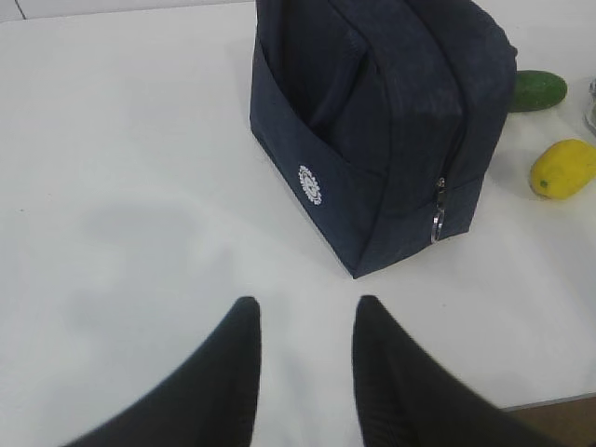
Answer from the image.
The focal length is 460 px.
the dark navy fabric lunch bag at <379, 104> L/R of the fingertips: right
jaw tips to the dark navy fabric lunch bag at <379, 104> forward along the approach axis: 179 mm
